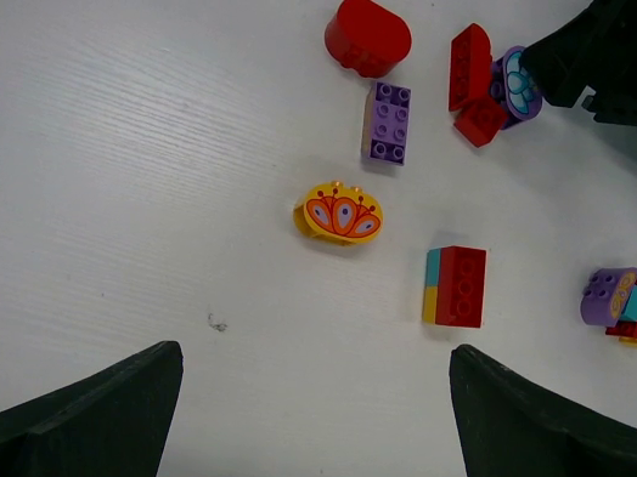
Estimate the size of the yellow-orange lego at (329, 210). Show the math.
True size ≈ 6.5 cm
Endpoints: (298, 202), (382, 224)
Apparent size = √((382 - 298)² + (224 - 202)²) = 87 px
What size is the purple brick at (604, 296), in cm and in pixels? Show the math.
True size ≈ 5.8 cm
Endpoints: (593, 325), (616, 269)
Apparent size = √((616 - 593)² + (325 - 269)²) = 61 px
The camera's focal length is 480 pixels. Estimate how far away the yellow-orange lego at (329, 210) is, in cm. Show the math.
Depth = focal length · true size / apparent size = 480 · 6.5 / 87 = 35.9 cm
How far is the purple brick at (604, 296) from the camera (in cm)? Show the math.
Depth = focal length · true size / apparent size = 480 · 5.8 / 61 = 45.6 cm
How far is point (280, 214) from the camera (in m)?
0.367
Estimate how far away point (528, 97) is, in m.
0.401
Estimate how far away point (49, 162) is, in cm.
31.6
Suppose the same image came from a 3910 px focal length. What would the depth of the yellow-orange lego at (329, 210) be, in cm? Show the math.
Depth = focal length · true size / apparent size = 3910 · 6.5 / 87 = 292.1 cm
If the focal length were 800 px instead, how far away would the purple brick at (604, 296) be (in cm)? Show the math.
Depth = focal length · true size / apparent size = 800 · 5.8 / 61 = 76.1 cm
